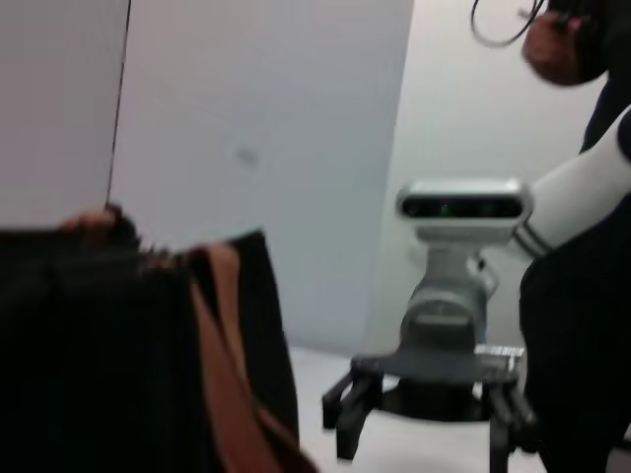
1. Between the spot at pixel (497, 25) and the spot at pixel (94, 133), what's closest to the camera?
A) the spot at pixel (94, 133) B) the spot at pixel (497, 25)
A
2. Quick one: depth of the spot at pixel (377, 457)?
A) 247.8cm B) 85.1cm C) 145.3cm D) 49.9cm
D
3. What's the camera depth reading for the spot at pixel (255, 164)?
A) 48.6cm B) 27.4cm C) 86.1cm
C
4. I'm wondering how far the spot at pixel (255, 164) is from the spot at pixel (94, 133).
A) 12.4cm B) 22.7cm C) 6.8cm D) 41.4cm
B
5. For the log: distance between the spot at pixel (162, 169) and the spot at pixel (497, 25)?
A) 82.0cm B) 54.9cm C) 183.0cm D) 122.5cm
D
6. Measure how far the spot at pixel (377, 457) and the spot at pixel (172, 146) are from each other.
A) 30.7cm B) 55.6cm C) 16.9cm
B
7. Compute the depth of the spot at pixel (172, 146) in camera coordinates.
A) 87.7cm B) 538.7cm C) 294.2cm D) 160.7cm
A
